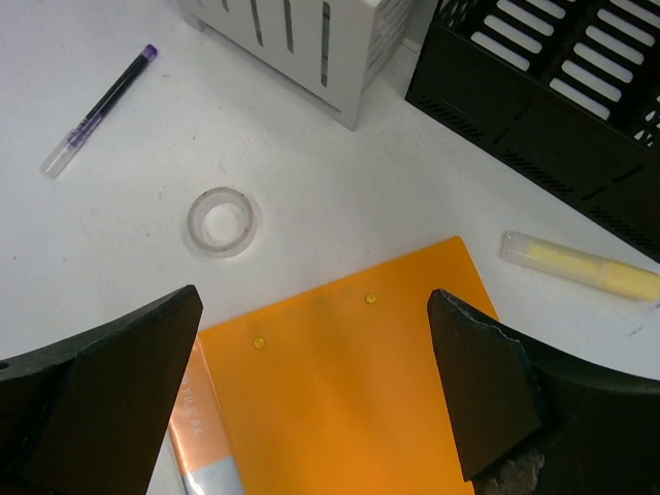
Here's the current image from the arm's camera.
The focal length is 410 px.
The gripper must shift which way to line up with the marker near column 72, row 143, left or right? left
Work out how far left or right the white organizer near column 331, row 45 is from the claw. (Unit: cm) right: 0.6
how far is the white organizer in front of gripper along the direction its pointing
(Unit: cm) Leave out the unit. 19.4
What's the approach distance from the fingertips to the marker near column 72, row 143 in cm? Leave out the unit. 19.3
